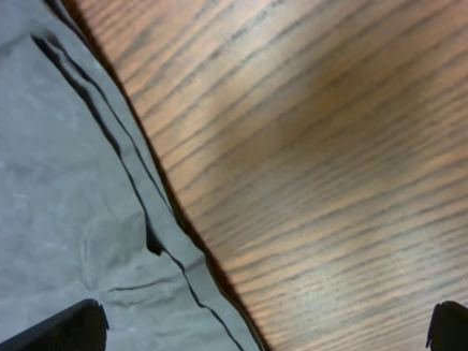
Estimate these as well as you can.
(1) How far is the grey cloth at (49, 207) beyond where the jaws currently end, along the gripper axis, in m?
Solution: Moving straight along its axis, the tool tip reaches the level of the grey cloth at (49, 207) after 0.109 m.
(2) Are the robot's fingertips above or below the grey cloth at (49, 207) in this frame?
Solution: The robot's fingertips appear below the grey cloth at (49, 207) in the frame.
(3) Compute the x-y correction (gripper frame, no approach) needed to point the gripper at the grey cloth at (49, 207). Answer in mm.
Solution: To center the grey cloth at (49, 207) on the tool axis, the gripper moves 129 mm to the left and 22 mm down.
